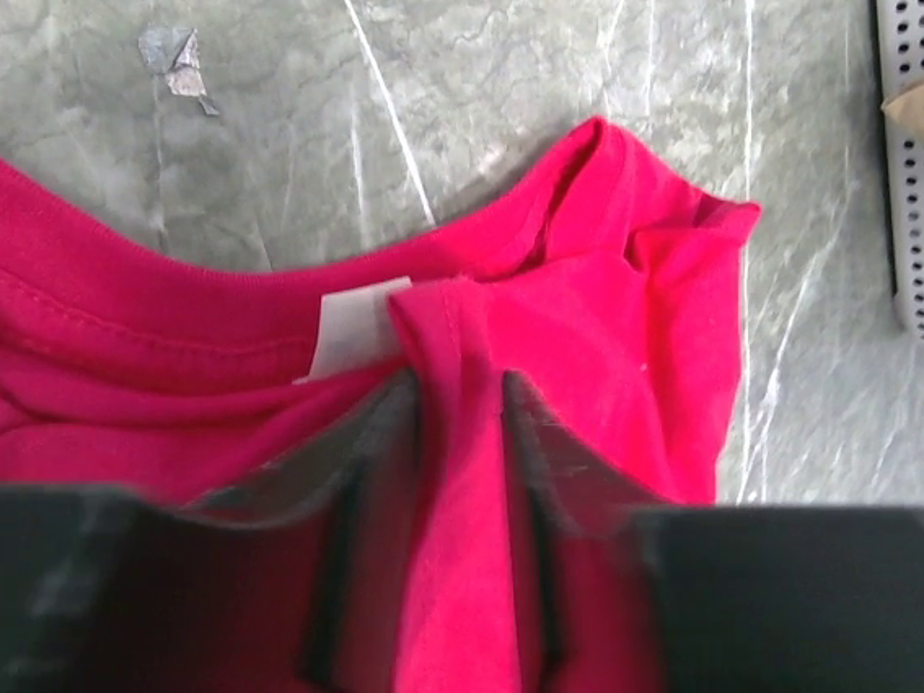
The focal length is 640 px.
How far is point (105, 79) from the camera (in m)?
0.12
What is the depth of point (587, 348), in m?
0.19
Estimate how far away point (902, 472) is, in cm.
46.5
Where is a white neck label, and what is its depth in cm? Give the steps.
Position in the image: (351, 333)
Edges: (347, 291), (364, 366)
Span in pixels = √((364 − 347)² + (366 − 291)²) = 77 px
Real span ≈ 1.8 cm
Distance = focal length × real span ÷ span in pixels = 640 × 1.8 ÷ 77 = 15.0 cm
